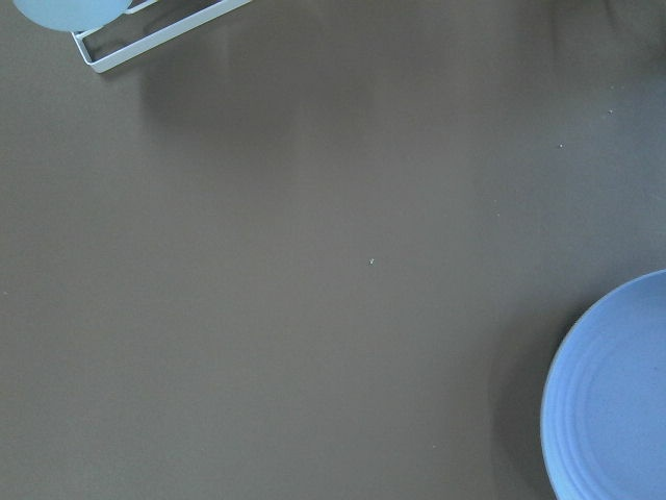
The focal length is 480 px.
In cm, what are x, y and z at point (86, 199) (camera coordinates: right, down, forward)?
(-18.7, -4.0, 36.7)

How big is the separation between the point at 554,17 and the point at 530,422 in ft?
1.021

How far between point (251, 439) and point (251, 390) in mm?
35

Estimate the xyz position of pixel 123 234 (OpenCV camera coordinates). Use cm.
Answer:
(-15.9, -1.4, 36.5)

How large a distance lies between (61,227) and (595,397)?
0.418 m

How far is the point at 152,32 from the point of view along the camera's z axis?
1.227ft

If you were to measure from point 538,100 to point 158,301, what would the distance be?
0.327 metres

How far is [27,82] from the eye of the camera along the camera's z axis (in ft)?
1.222

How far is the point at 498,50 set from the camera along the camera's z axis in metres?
0.375

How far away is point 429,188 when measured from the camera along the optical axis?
1.208 feet

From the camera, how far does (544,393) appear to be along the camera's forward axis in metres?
0.342

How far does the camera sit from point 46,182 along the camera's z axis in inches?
14.47

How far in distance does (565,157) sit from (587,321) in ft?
0.407

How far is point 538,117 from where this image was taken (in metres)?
0.372

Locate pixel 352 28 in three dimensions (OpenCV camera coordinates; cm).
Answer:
(1.5, -17.4, 37.6)

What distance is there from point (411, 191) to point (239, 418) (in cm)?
21.2

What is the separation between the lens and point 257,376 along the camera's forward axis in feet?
1.177

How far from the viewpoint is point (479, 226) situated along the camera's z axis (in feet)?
1.203
